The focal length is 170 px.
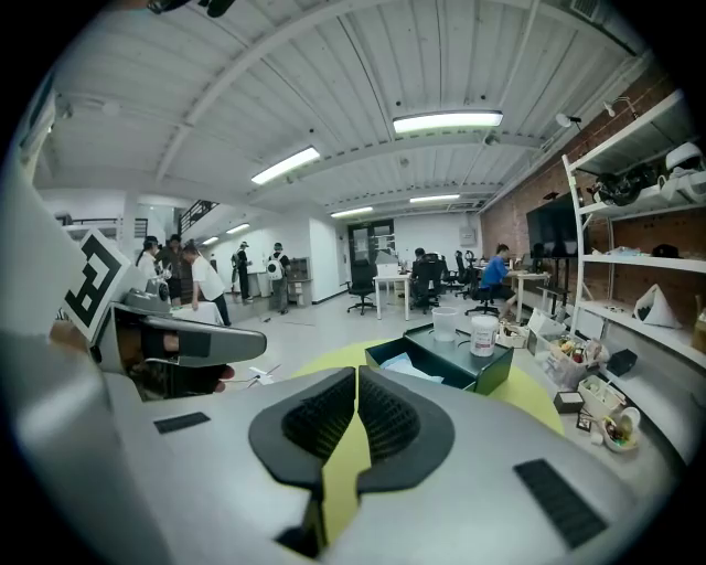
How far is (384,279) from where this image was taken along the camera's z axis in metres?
2.784

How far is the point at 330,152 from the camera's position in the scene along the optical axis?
2.490 meters

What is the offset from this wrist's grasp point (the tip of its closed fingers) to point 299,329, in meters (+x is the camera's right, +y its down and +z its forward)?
(-1.048, 0.750, 2.796)

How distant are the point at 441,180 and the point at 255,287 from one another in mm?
6267

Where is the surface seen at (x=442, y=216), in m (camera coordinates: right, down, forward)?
(2.832, -2.275, 4.947)

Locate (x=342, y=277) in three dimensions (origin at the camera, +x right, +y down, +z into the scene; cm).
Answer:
(-52.2, -28.1, 586.7)

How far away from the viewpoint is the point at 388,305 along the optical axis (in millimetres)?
4041

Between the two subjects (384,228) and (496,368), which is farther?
(384,228)

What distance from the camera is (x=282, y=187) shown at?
3056mm

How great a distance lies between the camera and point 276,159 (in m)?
2.387

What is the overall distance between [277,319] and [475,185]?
19.942 feet

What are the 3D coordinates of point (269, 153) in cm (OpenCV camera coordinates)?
(-147.7, -222.2, 219.3)

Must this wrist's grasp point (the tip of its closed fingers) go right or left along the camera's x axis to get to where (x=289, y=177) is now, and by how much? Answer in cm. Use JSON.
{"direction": "left", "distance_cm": 135.2}

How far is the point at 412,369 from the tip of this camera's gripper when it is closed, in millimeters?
327

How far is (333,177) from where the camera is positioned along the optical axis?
335.5 centimetres

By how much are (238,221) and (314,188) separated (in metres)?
3.296

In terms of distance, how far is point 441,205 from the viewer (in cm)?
486.4

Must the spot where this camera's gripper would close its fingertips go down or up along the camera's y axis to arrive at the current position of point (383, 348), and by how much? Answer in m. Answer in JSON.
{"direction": "down", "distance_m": 0.119}

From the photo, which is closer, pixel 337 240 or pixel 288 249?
pixel 288 249

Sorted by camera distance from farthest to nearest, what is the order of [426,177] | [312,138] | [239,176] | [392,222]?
1. [392,222]
2. [426,177]
3. [239,176]
4. [312,138]

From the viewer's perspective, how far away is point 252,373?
158.0 centimetres

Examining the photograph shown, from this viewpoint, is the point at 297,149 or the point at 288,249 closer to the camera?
the point at 297,149

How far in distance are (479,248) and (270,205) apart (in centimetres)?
663.1

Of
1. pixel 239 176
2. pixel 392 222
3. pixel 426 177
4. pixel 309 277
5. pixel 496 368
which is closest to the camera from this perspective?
pixel 496 368

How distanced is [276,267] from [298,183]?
6.778 feet

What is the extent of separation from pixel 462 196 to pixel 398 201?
79.27 inches

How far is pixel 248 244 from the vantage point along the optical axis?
510.6 centimetres
